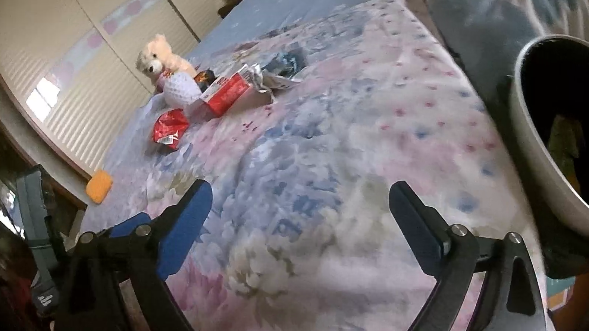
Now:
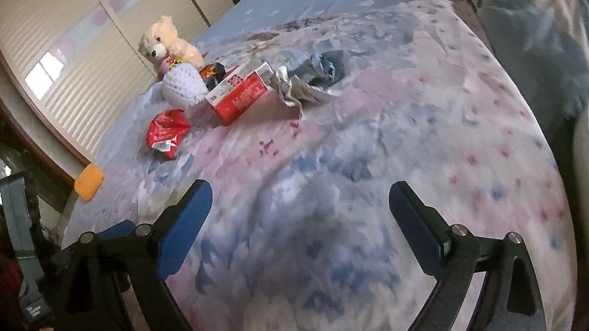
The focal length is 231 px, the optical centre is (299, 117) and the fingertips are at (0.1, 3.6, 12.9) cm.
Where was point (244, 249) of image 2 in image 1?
[231, 200]
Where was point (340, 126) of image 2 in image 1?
[300, 103]
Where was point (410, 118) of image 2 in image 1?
[352, 90]
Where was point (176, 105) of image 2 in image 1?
[176, 105]
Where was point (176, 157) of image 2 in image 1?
[178, 148]
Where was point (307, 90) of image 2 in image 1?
[275, 80]
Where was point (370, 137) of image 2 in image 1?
[321, 107]
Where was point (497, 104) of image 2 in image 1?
[425, 69]
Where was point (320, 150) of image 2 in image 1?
[285, 121]
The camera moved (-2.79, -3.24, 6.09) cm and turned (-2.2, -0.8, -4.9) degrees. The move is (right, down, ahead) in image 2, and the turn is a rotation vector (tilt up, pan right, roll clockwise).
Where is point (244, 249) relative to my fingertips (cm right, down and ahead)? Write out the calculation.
Same point in image 1: (231, 200)
Lens distortion: too large to triangulate
Depth ~ 14.7 cm
Right of the camera ~ -4.1 cm
Down from the camera ~ 9.8 cm
Offset = (right, down, depth) - fingertips = (-4.1, 9.8, 14.7) - (0.1, 3.6, 12.9) = (-4.2, 6.2, 1.8) cm
Between the fingers? no
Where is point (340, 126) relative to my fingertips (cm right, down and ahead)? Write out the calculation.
Same point in image 1: (300, 103)
Lens distortion: small
Without the rotation = (300, 103) rotated by (2.2, 0.8, 4.9) degrees = (305, 94)
Parallax in x = 305 - 340 = -35 px
Pixels from centre = 305 - 299 = 6 px
Depth = (focal length * move right - pixels from centre * move ahead) / parallax = (231 * (-2.79) - 6 * 6.09) / (-35) = (-644.49 - 36.54) / (-35) = -681.03 / (-35) = 19.5 cm
Right of the camera = (x - centre x) * depth / focal length = (340 - 299) * 19.5 / 231 = 3.5 cm
Down from the camera = (y - centre y) * depth / focal length = (126 - 117) * 19.5 / 231 = 0.8 cm
Offset = (right, down, depth) - fingertips = (3.5, 0.8, 19.5) - (0.1, 3.6, 12.9) = (3.4, -2.8, 6.6) cm
Between the fingers? no
